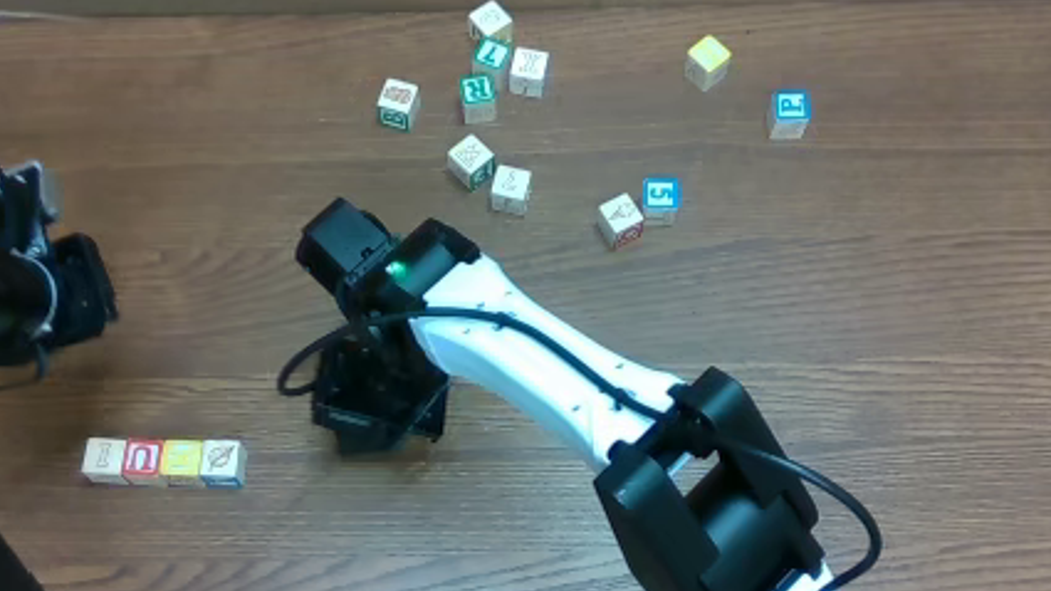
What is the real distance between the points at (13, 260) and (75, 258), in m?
0.055
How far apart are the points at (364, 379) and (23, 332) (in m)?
0.230
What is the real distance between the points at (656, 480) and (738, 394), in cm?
6.3
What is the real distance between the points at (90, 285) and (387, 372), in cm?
21.1
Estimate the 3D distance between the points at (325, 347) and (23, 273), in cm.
22.0
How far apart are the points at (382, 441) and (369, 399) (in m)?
0.045
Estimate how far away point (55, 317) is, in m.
0.765
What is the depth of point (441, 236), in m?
0.702
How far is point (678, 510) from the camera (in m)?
0.566
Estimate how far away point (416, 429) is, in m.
0.848
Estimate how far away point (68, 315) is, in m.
0.778
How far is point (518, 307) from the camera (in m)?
0.651
